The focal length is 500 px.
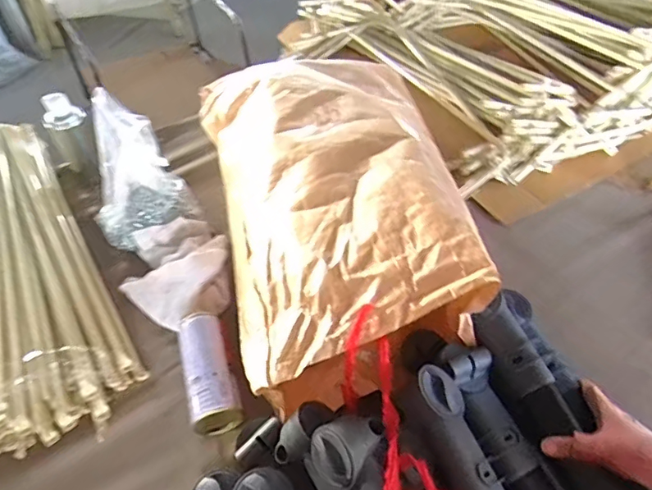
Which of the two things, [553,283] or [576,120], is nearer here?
[553,283]

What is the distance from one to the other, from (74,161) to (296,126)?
50.7cm

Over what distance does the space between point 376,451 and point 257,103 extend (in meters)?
0.599

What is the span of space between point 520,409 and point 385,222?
0.906 feet

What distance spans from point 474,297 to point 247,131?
497 millimetres

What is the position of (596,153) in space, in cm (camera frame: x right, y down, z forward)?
(55.7, -18.7, 100.5)

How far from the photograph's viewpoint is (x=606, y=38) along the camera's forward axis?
1100 millimetres

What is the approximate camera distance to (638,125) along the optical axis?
1032 millimetres

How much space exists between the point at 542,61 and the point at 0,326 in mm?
1270

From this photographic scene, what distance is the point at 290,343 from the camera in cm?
58.0

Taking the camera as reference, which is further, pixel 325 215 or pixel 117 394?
pixel 117 394

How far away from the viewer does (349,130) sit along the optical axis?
734 millimetres

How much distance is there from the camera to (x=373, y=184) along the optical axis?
0.646 metres

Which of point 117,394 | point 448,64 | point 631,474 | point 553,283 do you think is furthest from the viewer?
point 448,64

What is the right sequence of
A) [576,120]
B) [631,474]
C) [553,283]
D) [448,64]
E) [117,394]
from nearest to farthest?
[631,474] < [117,394] < [553,283] < [576,120] < [448,64]

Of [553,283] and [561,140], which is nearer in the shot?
[553,283]

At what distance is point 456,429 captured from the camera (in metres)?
0.543

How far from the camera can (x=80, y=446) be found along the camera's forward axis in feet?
2.203

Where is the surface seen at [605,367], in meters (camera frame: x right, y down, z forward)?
(0.424, 0.185, 0.747)

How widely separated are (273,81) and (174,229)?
30.8cm

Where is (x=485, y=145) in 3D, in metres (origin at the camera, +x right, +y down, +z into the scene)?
(0.309, -0.192, 0.949)

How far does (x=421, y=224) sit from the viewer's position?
57.8cm

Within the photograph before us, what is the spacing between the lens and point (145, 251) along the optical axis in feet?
2.878
